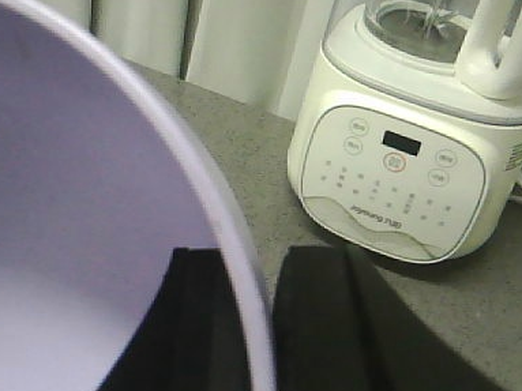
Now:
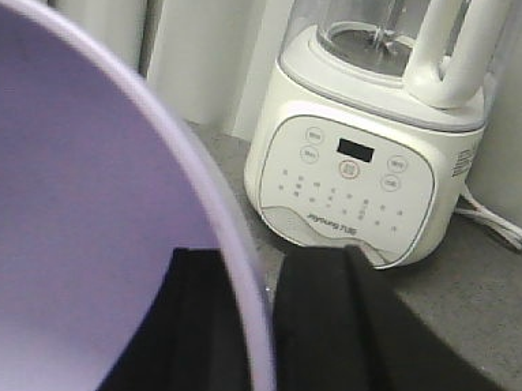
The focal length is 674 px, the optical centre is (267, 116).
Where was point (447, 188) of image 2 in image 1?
[500, 182]
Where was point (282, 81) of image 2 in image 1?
[326, 68]
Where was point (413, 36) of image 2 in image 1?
[469, 16]
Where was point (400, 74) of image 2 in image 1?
[452, 60]
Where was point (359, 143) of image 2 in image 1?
[405, 136]
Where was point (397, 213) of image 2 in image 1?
[444, 208]
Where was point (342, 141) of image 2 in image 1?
[388, 133]
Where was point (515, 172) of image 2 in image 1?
out of view
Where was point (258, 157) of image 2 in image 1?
[300, 145]
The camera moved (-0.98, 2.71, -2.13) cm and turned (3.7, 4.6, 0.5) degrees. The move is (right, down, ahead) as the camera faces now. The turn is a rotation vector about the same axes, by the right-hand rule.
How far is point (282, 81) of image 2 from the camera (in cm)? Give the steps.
Match in image 1: (326, 68)
Lens distortion: small
Without the rotation = (326, 68) rotated by (-3.7, -4.6, -0.5) degrees = (271, 111)
Shift in y = 111 - 81 = 30 px
Pixels from centre = 111 - 116 = -5 px
Depth = (focal length · move down - pixels from centre · move ahead) / shift = (674 · 2.71 - (-5) · (-2.13)) / 30 = (1826.54 - 10.65) / 30 = 1815.89 / 30 = 60.5 cm
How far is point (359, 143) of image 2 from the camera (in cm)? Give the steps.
Match in image 1: (405, 136)
Lens distortion: small
Without the rotation = (405, 136) rotated by (-3.7, -4.6, -0.5) degrees = (350, 178)
Shift in y = 178 - 143 = 35 px
Pixels from centre = 178 - 116 = 62 px
Depth = (focal length · move down - pixels from centre · move ahead) / shift = (674 · 2.71 - 62 · (-2.13)) / 35 = (1826.54 - (-132.06)) / 35 = 1958.6 / 35 = 56.0 cm
